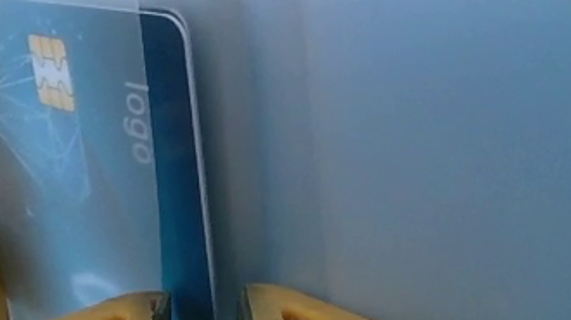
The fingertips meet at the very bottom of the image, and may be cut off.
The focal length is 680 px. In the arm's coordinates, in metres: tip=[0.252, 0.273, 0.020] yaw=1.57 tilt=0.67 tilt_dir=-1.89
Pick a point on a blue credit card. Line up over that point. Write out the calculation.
Blue credit card: at (76, 146)
Spot straight below the gripper: (214, 311)
Gap right in the picture ≈ -0.024 m
Gap up in the picture ≈ 0.020 m
Picture right, in the arm's axes = (cos(yaw), sin(yaw)) = (cos(1.57), sin(1.57)) = (0.001, 1.000)
Picture up, in the arm's axes = (-sin(yaw), cos(yaw)) = (-1.000, 0.001)
Move = gap right * picture right + gap up * picture up = -0.024 * (0.001, 1.000) + 0.020 * (-1.000, 0.001) = (-0.020, -0.024) m
Target = tip + move = (0.252, 0.273) + (-0.020, -0.024) = (0.232, 0.249) m
Length of the move = sqrt((-0.020)^2 + (-0.024)^2) = 0.031 m
Already lined up (within 0.02 m)? 0.031 >= 0.02, so no
